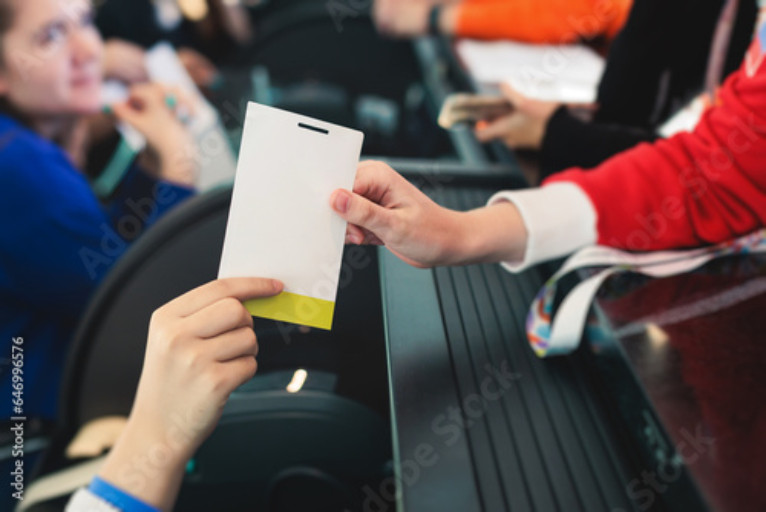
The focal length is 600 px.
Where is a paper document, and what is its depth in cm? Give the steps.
Pixel: (290, 212)
Edges: (288, 321), (291, 114)
Size in pixels = √((291 − 288)² + (321 − 114)²) = 207 px
Physical size ≈ 13.9 cm
Depth = focal length × physical size / size in pixels = 600 × 13.9 / 207 = 40.3 cm
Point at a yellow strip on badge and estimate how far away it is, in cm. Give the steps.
Pixel: (294, 310)
Edges: (245, 304), (333, 313)
Size in pixels = √((333 − 245)² + (313 − 304)²) = 88 px
Physical size ≈ 6.2 cm
Depth = focal length × physical size / size in pixels = 600 × 6.2 / 88 = 42.3 cm
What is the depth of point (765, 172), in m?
0.552
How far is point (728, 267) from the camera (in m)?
0.568
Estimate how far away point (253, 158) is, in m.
0.392
